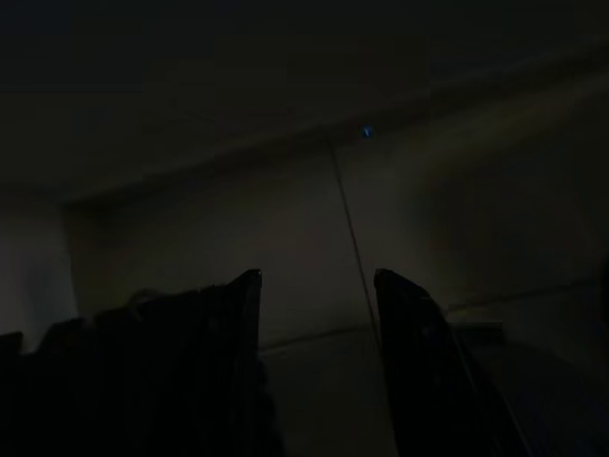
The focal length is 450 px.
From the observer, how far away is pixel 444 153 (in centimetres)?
62.0

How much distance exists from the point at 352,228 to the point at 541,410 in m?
0.533

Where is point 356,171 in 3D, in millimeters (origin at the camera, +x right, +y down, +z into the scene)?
(73, -80, 639)

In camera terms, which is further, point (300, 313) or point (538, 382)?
point (300, 313)

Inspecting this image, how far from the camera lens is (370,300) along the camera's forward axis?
0.625 meters

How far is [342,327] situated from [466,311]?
0.168 metres

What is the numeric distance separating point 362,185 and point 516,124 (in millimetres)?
217

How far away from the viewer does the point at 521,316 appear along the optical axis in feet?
1.944

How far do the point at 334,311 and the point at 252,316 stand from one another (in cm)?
53.6

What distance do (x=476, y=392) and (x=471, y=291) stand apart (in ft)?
1.889

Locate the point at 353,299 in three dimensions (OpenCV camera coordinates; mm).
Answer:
(68, 99, 631)

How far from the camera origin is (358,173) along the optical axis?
63.8cm

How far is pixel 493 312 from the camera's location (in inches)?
23.59

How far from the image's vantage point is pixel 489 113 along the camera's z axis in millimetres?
611

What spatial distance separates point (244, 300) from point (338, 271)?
539 millimetres

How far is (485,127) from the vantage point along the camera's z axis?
24.06 inches

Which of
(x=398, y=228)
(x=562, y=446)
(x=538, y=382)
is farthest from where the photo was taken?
(x=398, y=228)

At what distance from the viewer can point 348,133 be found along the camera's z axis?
2.088ft

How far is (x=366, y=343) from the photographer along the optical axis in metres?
0.624

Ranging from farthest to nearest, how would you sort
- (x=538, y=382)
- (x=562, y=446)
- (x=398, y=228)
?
(x=398, y=228), (x=538, y=382), (x=562, y=446)

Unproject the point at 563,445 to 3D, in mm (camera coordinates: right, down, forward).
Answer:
(48, 40, 84)

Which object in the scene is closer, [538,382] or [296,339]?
[538,382]
